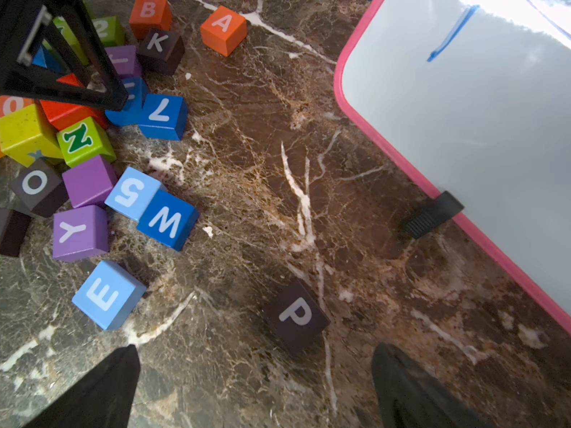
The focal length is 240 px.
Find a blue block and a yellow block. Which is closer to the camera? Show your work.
Blue block: pixel (106, 298), depth: about 14.9 cm
Yellow block: pixel (27, 132), depth: about 17.0 cm
Depths: 14.9 < 17.0
Answer: blue block
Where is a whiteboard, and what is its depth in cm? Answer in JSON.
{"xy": [486, 119], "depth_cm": 12.3}
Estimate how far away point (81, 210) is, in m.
0.17
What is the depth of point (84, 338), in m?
0.16
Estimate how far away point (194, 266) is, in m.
0.17
